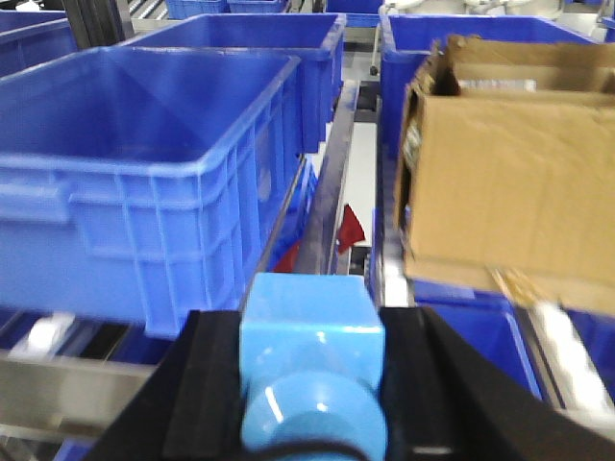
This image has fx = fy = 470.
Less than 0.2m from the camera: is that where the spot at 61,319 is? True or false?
false
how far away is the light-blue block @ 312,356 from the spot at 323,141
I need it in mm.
They're about 716mm apart.
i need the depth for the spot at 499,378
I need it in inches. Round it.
About 3in.
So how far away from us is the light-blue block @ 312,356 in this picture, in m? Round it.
Maybe 0.10m.
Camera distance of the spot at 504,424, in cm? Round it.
I'd estimate 7cm.
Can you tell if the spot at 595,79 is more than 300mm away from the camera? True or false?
true
